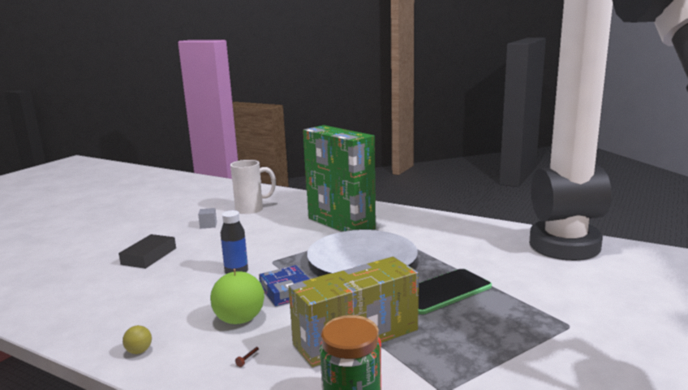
The plate near (359,249) and the bolt near (242,360): which one is nearer to the camera? Reply in plain English.
Answer:
The bolt, by the look of it.
The box near (340,178) and the spot at pixel (291,270): which one is nearer to the camera? Reply in plain English.
Answer:
The spot at pixel (291,270), by the look of it.
The cube near (207,218) and the spot at pixel (465,338): which one is nearer to the camera? Reply in plain English.
Answer:
The spot at pixel (465,338), by the look of it.
The spot at pixel (125,342) and the spot at pixel (535,193): which one is nearer to the camera? Reply in plain English.
Answer:
The spot at pixel (125,342), by the look of it.
